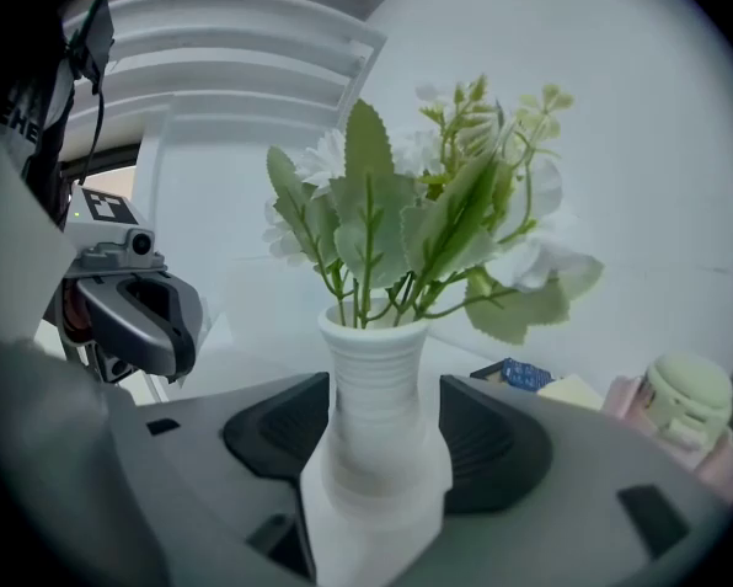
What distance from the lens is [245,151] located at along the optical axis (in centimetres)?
50.9

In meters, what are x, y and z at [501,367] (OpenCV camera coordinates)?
(0.245, 0.138, 0.281)

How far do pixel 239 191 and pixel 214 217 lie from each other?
0.423ft

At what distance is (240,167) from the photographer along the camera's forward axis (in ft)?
1.721

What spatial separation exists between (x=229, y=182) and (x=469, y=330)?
0.879 m

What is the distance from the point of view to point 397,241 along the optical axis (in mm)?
74

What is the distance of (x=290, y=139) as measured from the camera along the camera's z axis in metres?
0.579

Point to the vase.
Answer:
(378, 395)

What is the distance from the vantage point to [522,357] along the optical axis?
11.22 inches

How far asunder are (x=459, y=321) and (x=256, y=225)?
760mm

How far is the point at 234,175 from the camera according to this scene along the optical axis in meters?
0.524

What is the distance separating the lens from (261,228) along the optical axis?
2.156 ft

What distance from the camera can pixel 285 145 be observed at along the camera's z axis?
581mm

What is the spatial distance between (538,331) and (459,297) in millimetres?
178

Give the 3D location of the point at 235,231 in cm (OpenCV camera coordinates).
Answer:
(-49.6, -22.8, 60.5)
